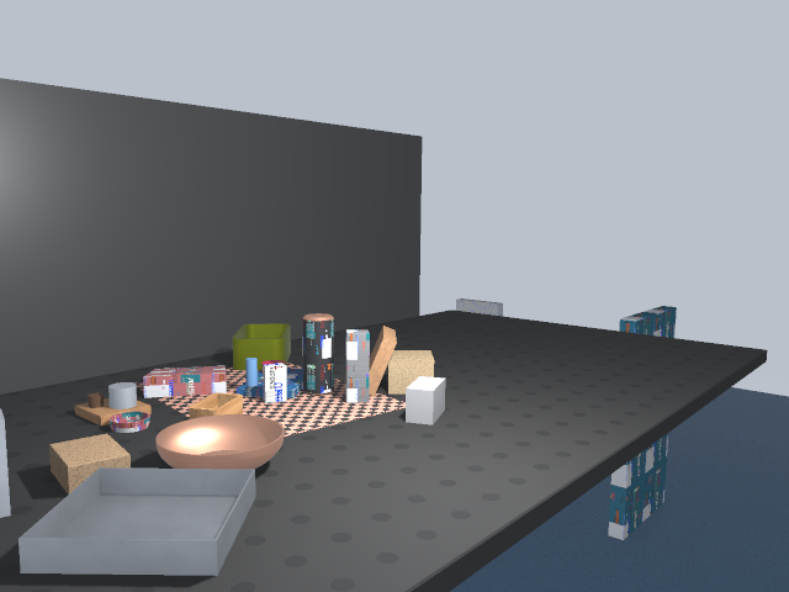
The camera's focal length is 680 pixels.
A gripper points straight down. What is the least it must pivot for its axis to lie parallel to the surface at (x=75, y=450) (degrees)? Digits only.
90
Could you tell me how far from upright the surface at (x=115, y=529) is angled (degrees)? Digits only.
90
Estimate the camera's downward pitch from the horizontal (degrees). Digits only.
7
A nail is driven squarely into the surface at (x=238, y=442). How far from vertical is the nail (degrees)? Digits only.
35
